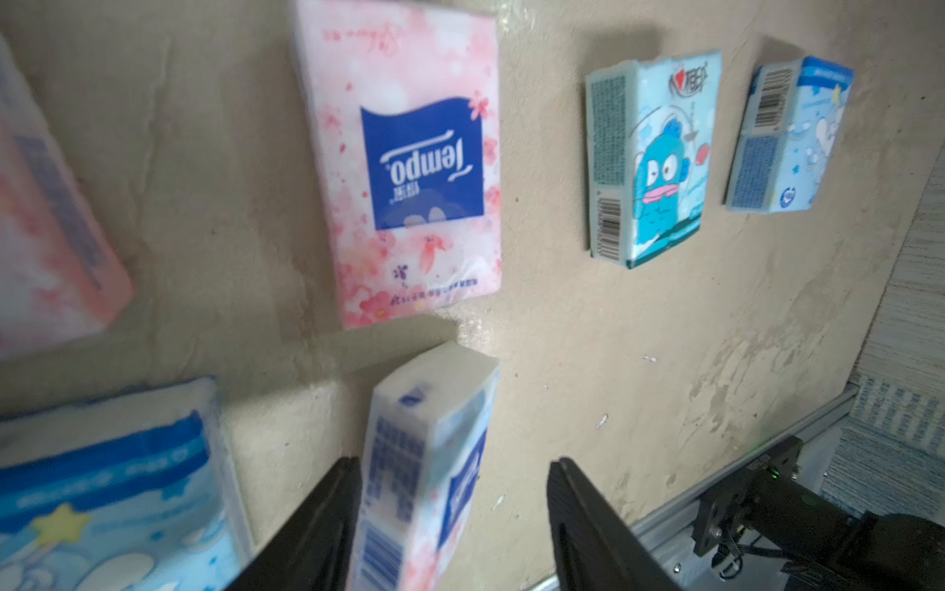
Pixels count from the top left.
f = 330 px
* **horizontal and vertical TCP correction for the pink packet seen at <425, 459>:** 0.009 meters to the left, 0.005 meters up
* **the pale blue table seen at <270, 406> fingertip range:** no pale blue table in this image
